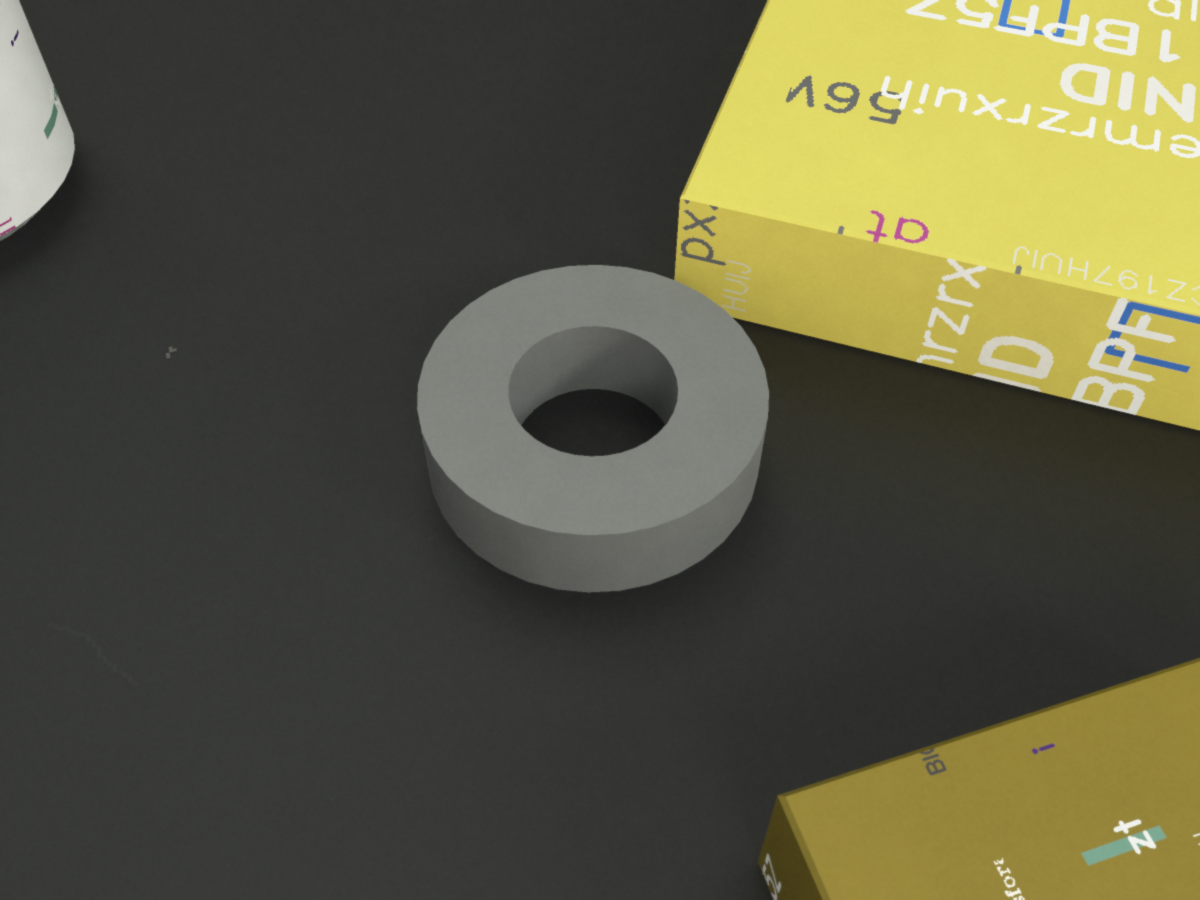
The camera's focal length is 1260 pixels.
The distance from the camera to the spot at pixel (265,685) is 22.0 centimeters.
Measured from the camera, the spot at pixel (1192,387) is 24.6 centimeters away.
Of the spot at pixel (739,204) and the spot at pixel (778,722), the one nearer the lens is the spot at pixel (778,722).
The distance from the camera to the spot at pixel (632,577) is 22.9 centimeters.
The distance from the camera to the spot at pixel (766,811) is 20.6 centimeters.
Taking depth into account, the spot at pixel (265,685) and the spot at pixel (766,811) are 8.9 centimeters apart.
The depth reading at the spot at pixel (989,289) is 24.4 centimeters.
